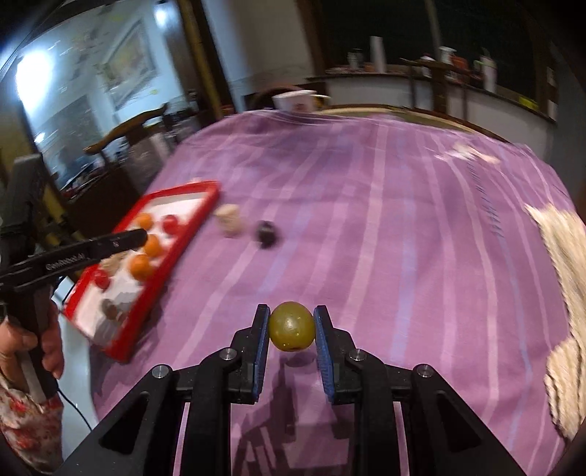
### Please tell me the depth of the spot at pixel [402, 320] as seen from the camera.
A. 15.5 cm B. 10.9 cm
A. 15.5 cm

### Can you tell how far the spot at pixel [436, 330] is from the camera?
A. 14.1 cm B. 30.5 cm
A. 14.1 cm

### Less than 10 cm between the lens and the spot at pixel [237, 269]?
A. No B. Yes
A. No

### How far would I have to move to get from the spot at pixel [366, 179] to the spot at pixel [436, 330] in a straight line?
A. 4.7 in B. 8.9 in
B. 8.9 in

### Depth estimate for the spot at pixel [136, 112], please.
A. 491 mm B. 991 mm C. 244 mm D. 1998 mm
B. 991 mm

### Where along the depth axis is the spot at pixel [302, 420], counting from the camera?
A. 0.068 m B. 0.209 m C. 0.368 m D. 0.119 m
D. 0.119 m

